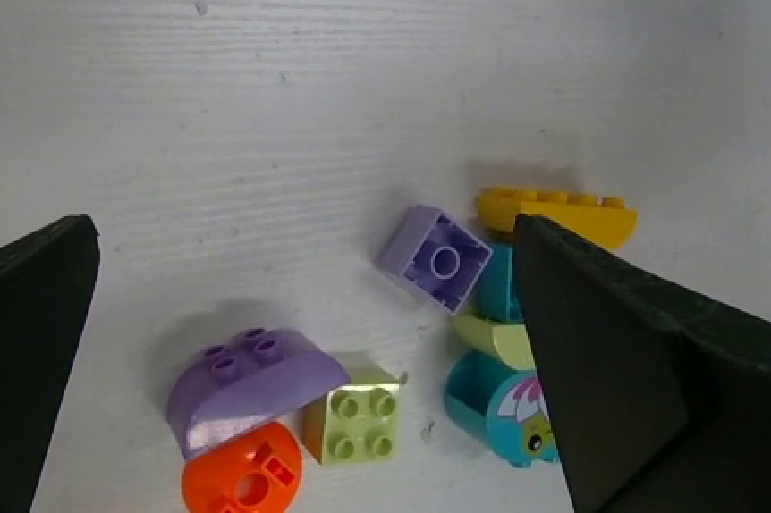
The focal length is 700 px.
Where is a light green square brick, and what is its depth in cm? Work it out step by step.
Location: (351, 422)
Edges: (352, 369), (352, 462)
Apparent size = 462 − 369 = 93 px
Physical size ≈ 3.4 cm
Distance = focal length × physical size ÷ apparent size = 700 × 3.4 ÷ 93 = 25.6 cm
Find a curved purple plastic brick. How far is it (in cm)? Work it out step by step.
Location: (263, 376)
Edges: (168, 418), (317, 348)
Apparent size = √((317 − 168)² + (418 − 348)²) = 165 px
Physical size ≈ 6.0 cm
Distance = focal length × physical size ÷ apparent size = 700 × 6.0 ÷ 165 = 25.5 cm
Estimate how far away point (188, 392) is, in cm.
25.0
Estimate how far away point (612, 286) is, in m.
0.100
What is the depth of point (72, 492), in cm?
25.0
